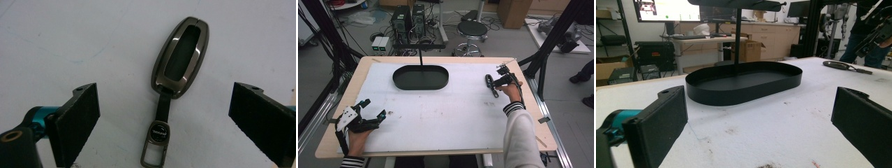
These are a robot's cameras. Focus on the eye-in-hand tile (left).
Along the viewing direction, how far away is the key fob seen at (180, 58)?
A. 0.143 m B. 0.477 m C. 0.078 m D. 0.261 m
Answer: A
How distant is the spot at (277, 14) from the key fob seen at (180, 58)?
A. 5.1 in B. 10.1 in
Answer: A
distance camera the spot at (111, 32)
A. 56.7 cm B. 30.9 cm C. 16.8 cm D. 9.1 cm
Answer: C
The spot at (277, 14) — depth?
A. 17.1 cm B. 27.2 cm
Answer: A
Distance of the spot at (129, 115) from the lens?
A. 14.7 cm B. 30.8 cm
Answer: A
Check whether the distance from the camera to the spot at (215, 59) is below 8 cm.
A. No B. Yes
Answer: A
